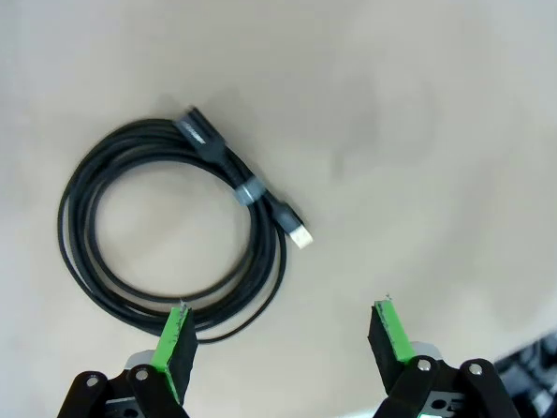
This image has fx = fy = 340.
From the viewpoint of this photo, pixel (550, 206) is 298 mm away.
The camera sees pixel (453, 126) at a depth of 243 mm.
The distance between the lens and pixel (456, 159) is 252 mm.
